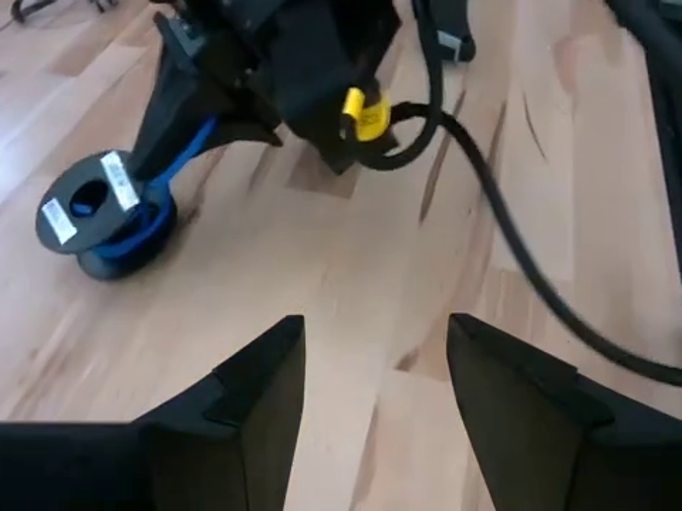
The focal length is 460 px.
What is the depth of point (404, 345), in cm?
23.3
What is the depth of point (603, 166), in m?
0.296
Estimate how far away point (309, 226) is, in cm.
28.3
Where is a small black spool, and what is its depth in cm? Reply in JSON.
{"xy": [112, 233], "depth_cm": 23.9}
